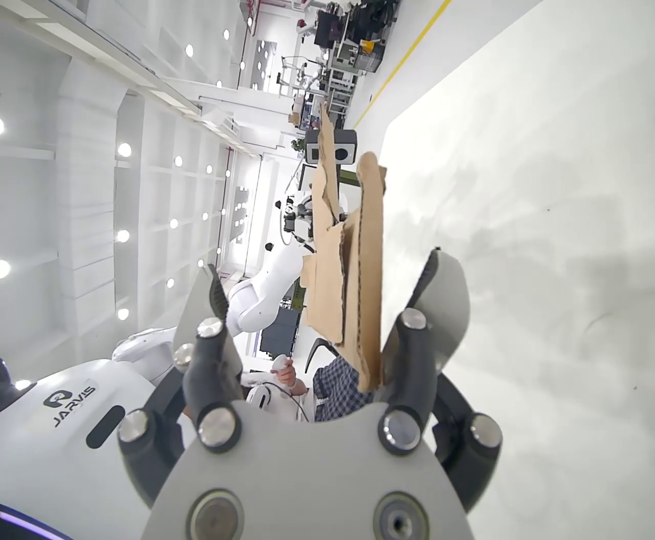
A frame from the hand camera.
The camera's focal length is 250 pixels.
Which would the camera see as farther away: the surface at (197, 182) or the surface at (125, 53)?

surface at (197, 182)

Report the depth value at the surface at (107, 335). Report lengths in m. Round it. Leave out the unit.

3.9

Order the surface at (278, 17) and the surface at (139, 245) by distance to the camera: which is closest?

surface at (139, 245)

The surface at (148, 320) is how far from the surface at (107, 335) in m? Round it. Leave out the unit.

0.8

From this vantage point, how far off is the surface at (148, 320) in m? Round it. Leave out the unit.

4.7

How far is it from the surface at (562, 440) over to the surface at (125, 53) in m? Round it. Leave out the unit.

4.9

